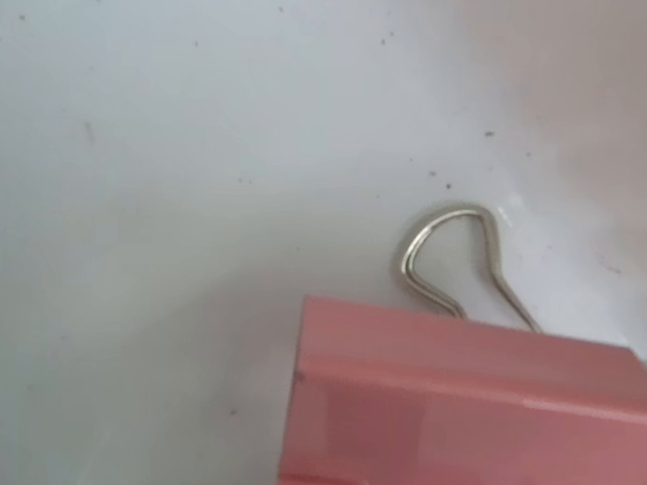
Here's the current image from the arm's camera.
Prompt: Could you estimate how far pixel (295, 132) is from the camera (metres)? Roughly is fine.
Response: About 0.11 metres.

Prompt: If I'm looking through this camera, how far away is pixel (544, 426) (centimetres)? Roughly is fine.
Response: About 8 centimetres.

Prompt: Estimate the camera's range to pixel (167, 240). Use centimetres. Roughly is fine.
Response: About 11 centimetres.

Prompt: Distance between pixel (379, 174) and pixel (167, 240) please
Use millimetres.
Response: About 39 millimetres.

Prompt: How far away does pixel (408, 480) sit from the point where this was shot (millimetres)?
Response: About 89 millimetres.

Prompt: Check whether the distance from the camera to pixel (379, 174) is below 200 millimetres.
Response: Yes.

